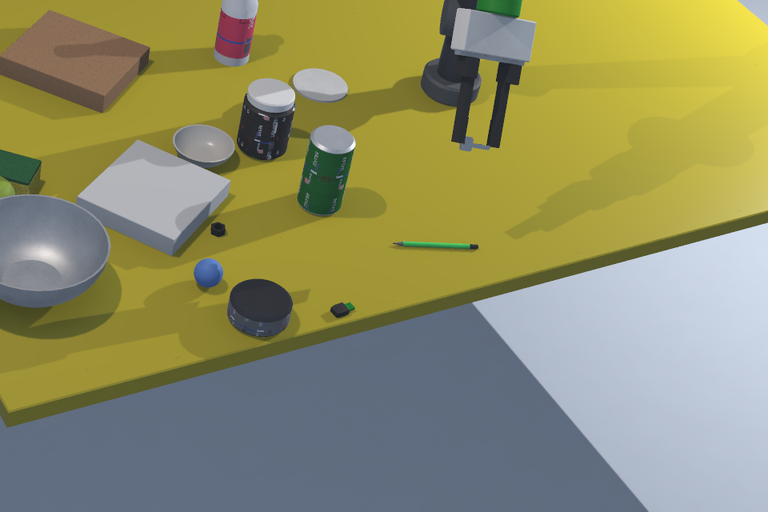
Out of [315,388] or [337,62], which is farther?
[315,388]

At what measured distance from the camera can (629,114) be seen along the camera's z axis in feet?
9.184

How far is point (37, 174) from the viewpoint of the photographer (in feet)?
7.600

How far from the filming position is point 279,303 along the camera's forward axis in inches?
86.66

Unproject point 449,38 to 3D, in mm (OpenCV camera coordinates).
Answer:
(105, -350, 2662)

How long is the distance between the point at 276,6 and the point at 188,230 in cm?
66.7

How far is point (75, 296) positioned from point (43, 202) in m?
0.167

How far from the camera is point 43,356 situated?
2.088 m

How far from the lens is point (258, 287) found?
221.7 centimetres

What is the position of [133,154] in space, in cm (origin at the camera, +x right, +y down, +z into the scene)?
(-36.3, -14.7, 239.0)

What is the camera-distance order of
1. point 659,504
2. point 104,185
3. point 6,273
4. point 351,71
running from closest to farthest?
point 6,273 → point 104,185 → point 351,71 → point 659,504

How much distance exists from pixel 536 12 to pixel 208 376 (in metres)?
0.897

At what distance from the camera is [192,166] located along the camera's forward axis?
2398 millimetres

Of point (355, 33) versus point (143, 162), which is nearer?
point (143, 162)

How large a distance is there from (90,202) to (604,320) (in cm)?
141.9

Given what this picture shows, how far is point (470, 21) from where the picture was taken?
2289 mm

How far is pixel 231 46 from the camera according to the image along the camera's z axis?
2.643m
